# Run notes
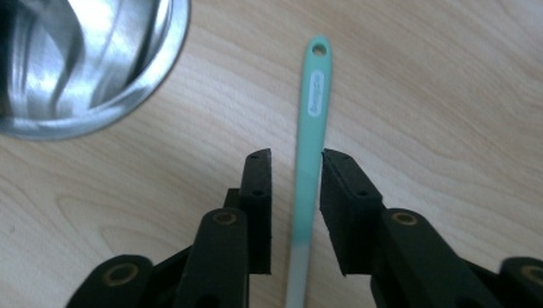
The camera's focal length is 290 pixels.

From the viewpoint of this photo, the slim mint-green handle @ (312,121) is 0.147 meters away.
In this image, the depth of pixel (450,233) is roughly 0.145 meters.
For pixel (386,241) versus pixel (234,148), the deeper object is pixel (234,148).
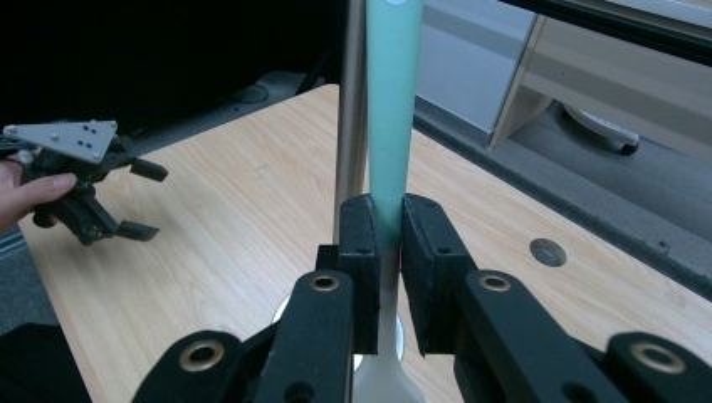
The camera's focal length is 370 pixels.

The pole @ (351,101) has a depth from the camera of 0.193 meters.
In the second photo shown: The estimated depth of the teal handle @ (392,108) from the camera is 0.081 meters.
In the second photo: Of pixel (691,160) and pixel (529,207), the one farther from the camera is pixel (691,160).
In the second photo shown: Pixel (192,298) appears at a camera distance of 0.422 meters.
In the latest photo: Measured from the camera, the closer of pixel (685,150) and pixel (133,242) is pixel (133,242).
